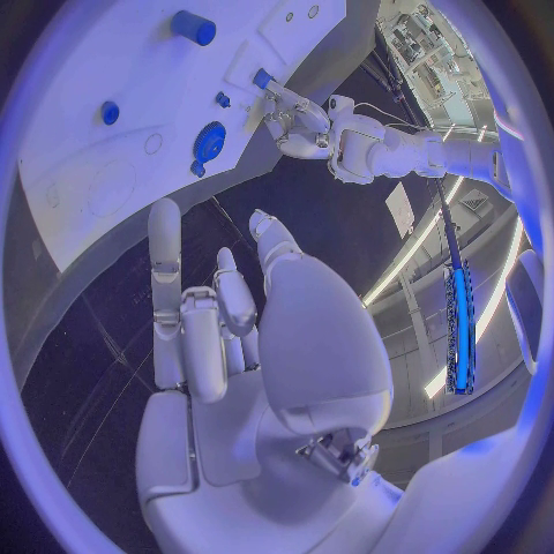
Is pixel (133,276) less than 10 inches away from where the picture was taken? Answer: no
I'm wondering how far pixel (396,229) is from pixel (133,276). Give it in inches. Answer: ~66.0 inches
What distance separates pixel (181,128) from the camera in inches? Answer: Around 5.7 inches.
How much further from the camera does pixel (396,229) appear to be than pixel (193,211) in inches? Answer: About 5.6 inches.
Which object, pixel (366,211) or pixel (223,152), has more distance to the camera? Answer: My answer is pixel (366,211).
